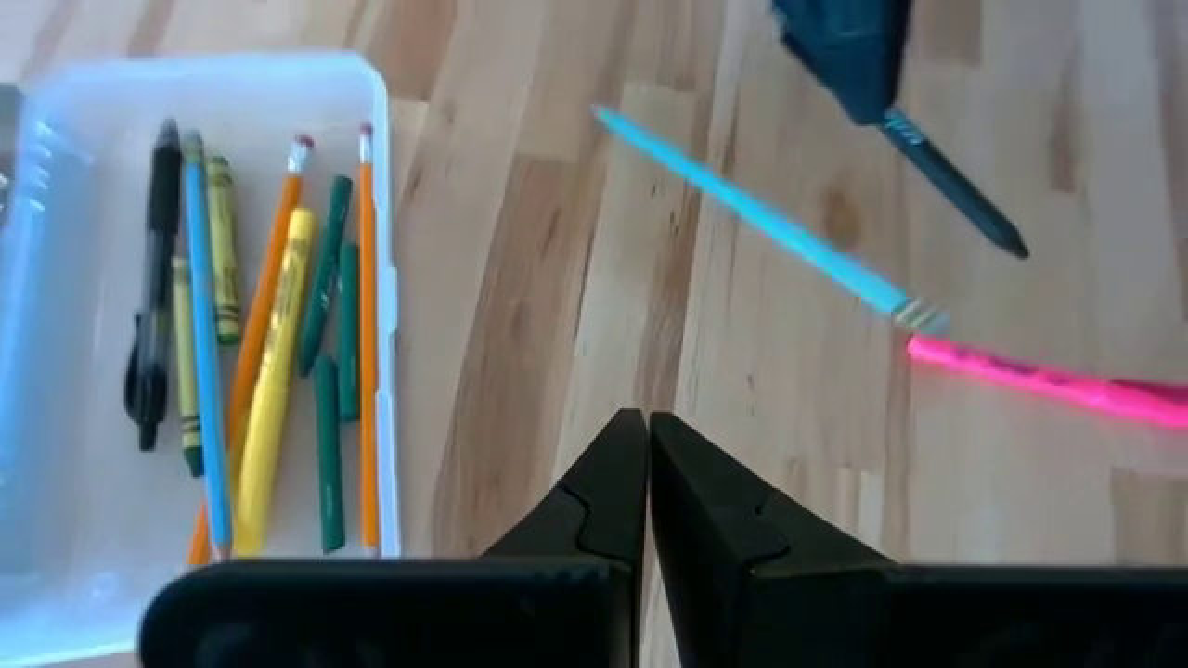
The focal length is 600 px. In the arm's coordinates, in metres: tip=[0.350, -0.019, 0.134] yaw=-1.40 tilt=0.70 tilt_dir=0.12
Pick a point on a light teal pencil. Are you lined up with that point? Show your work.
Light teal pencil: pixel (752, 208)
Spot straight below the gripper: (613, 506)
Error right in the image: about 0.064 m
Error up in the image: about 0.130 m
Image right, in the arm's axes = (cos(yaw), sin(yaw)) = (cos(-1.40), sin(-1.40)) = (0.170, -0.985)
Image up, in the arm's axes = (-sin(yaw), cos(yaw)) = (0.985, 0.170)
Move = error right * image right + error up * image up = 0.064 * (0.170, -0.985) + 0.130 * (0.985, 0.170) = (0.139, -0.041) m
Target = tip + move = (0.350, -0.019) + (0.139, -0.041) = (0.489, -0.060) m
Length of the move = sqrt(0.139^2 + (-0.041)^2) = 0.145 m
Lined up (within 0.02 m)? 0.145 >= 0.02, so no
